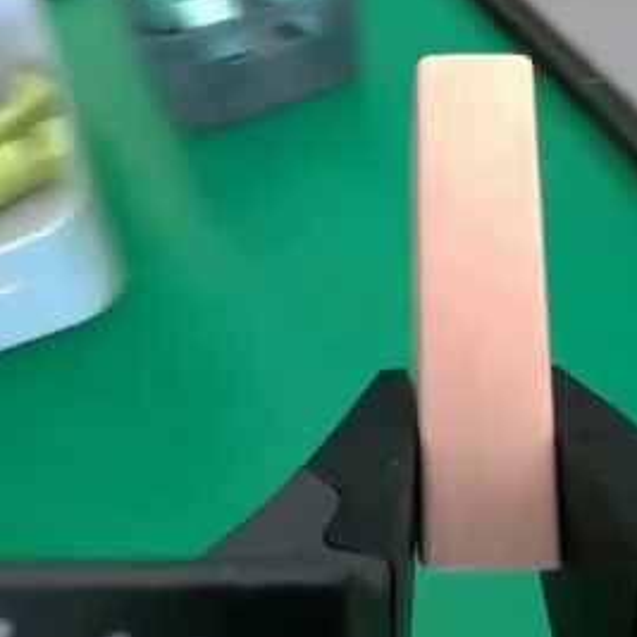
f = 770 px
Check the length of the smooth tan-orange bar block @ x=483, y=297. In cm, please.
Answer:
about 6.2 cm
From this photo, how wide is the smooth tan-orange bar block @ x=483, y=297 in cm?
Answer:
about 1.5 cm
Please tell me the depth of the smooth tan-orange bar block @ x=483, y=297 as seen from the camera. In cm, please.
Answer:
about 9.1 cm
